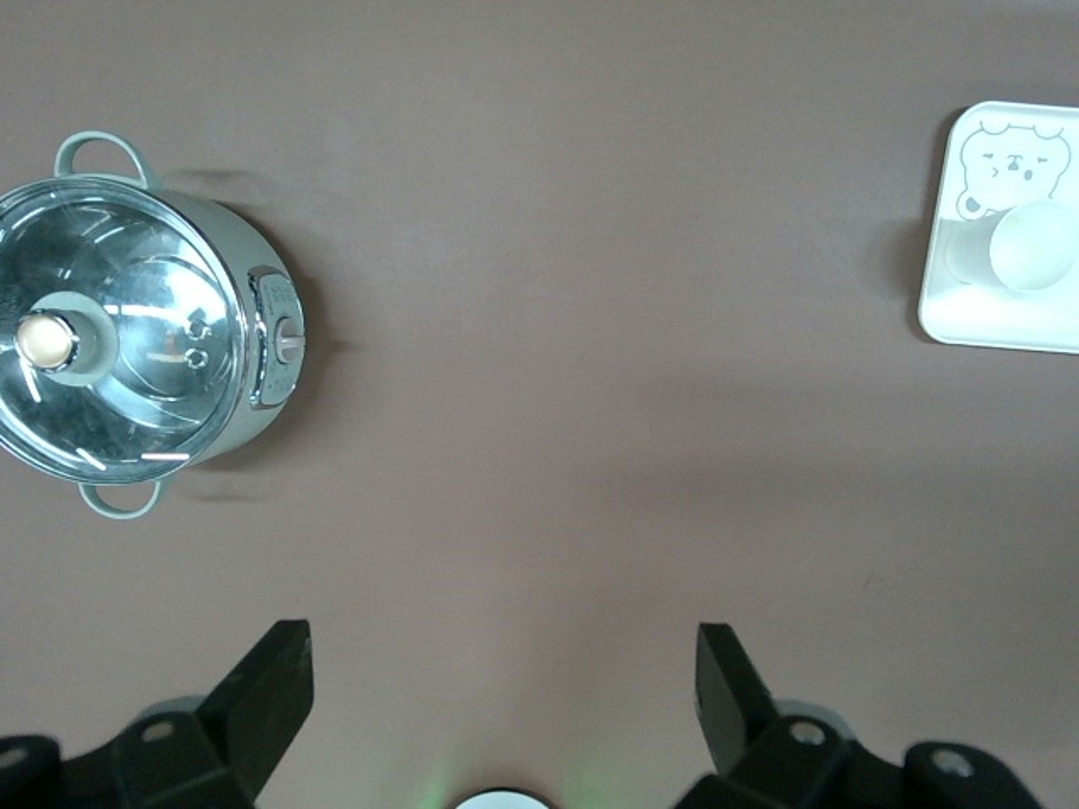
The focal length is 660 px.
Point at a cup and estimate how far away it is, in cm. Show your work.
Location: (1020, 248)
Edges: (1011, 208), (1011, 289)
Size in pixels = 289 - 208 = 81 px
True size ≈ 6.9 cm
Distance = focal length × true size / size in pixels = 660 × 6.9 / 81 = 56.2 cm
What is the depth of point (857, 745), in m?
0.106
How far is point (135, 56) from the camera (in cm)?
59.7
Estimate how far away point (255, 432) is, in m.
0.597
